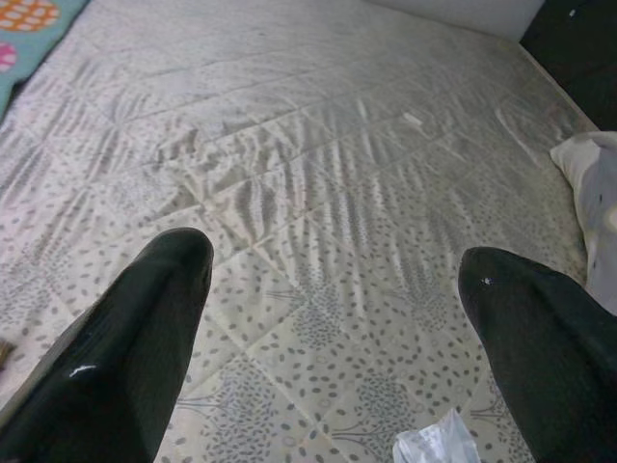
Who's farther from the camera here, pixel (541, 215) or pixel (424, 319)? pixel (541, 215)
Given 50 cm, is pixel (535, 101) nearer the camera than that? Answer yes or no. No
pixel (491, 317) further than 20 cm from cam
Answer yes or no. No
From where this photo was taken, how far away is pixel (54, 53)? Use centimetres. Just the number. 62.9
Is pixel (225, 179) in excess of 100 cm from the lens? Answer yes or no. No
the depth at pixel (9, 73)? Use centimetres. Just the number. 56.3
